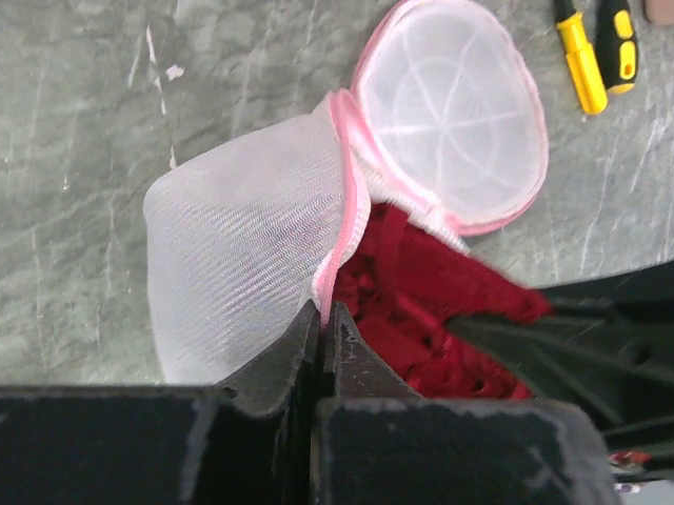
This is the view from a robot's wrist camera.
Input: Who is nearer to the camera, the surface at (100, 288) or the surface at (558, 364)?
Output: surface at (558, 364)
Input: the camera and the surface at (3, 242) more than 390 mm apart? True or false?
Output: false
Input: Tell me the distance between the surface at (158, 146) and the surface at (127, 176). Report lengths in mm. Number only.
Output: 21
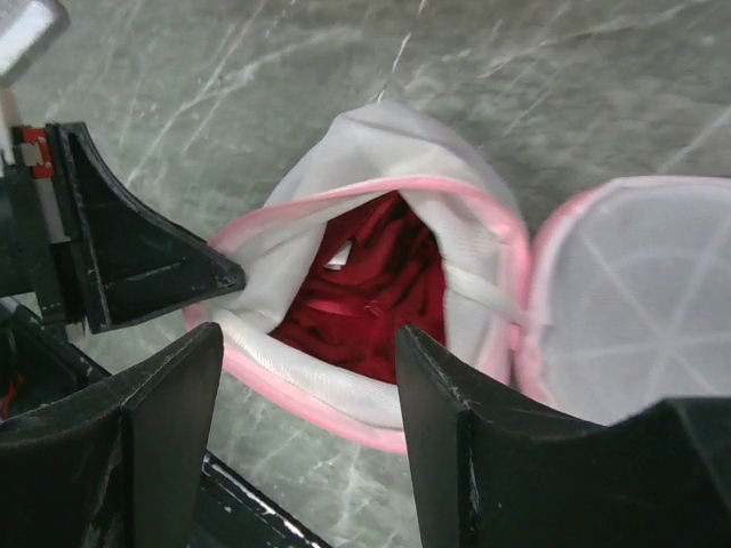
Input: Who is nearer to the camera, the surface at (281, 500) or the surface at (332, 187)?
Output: surface at (332, 187)
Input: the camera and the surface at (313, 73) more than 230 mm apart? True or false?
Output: true
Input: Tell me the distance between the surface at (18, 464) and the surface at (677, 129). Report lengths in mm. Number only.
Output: 309
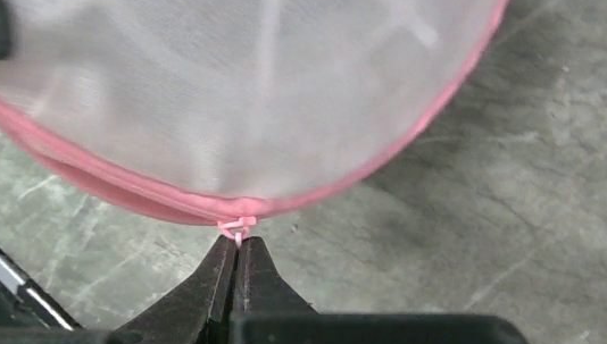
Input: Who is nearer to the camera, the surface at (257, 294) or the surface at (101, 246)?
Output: surface at (257, 294)
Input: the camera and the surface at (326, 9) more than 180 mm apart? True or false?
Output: false
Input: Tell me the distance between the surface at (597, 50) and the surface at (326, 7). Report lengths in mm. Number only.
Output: 133
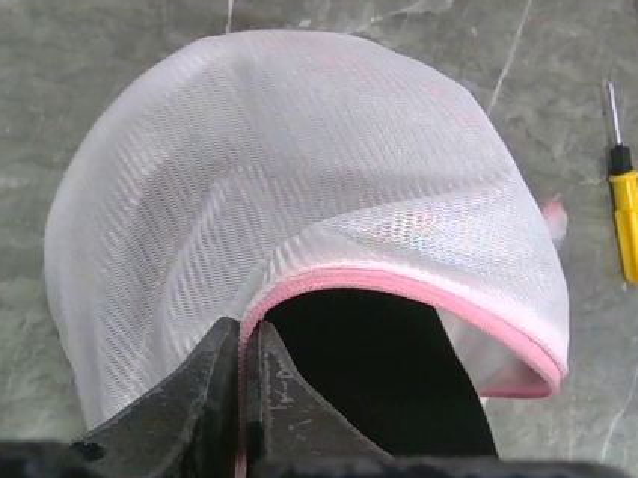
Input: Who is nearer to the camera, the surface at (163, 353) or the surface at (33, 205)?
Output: surface at (163, 353)
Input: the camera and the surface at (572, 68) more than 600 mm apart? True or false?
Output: false
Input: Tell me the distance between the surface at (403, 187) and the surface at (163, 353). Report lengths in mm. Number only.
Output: 77
